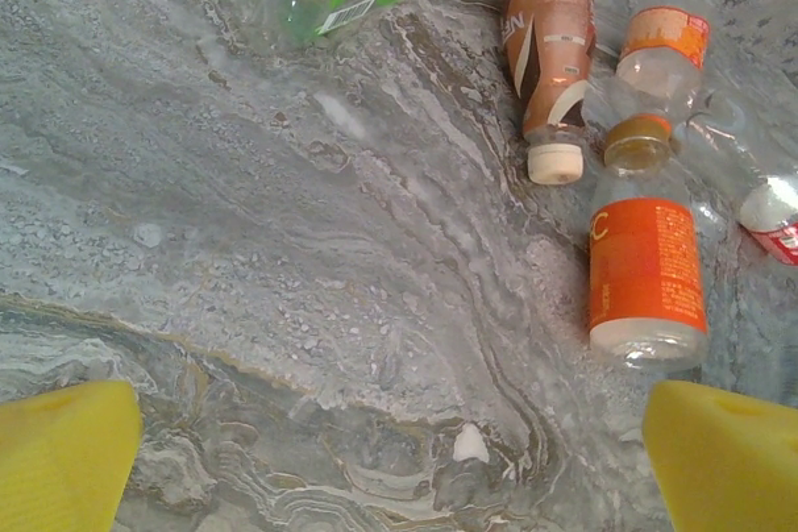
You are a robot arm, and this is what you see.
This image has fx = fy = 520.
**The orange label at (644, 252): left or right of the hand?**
right

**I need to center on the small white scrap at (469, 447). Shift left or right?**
right

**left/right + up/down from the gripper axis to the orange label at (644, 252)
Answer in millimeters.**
right by 140, then down by 67

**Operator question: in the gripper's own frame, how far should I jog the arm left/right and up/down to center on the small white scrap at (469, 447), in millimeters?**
right by 40, then down by 139

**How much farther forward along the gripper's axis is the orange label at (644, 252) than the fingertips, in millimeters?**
178

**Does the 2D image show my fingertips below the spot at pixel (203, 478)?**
no

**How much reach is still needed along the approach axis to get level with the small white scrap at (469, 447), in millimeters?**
111

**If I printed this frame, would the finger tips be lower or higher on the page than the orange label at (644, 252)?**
lower

